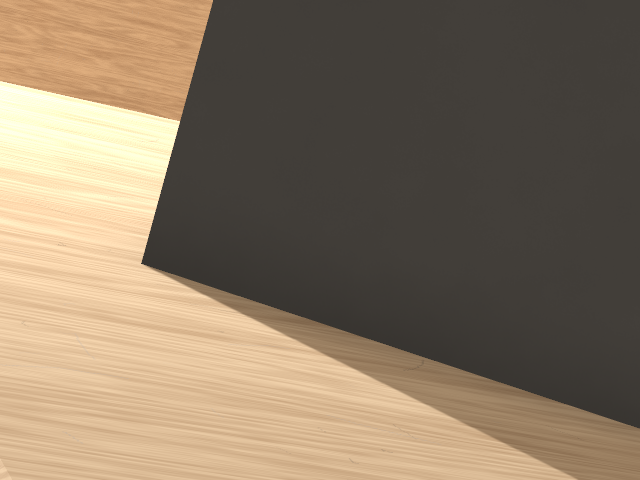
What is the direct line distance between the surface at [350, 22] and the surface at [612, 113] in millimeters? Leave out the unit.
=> 110
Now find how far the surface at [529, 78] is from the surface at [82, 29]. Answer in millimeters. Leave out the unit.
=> 2919
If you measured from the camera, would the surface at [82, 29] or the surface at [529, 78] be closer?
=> surface at [529, 78]
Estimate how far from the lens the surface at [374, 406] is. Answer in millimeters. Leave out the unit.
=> 741
